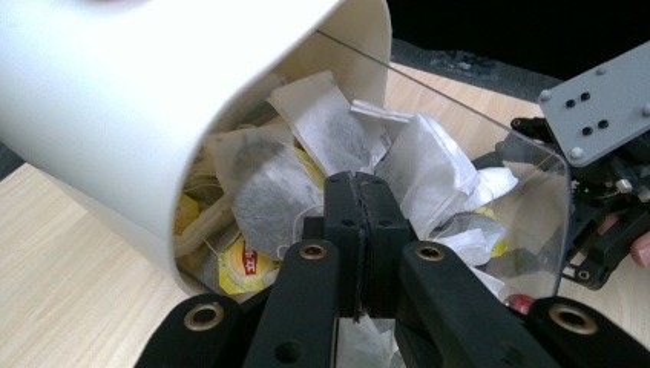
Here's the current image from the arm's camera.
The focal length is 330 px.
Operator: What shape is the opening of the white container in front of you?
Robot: The opening is rounded, with smoothly curved edges.
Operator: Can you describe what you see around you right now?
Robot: A white container lies tipped over on a light wood surface, holding a pile of tea bags with strings and yellow tags. My black gripper fingers reach in from the bottom of the view, in front of the tea bags. A clear panel is at the container's opening, and part of a grey and black mechanical device is visible on the right.
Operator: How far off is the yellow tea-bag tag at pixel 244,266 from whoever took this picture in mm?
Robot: approx. 136 mm
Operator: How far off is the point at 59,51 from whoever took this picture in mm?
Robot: approx. 97 mm
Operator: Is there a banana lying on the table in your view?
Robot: No, there is no banana in view.
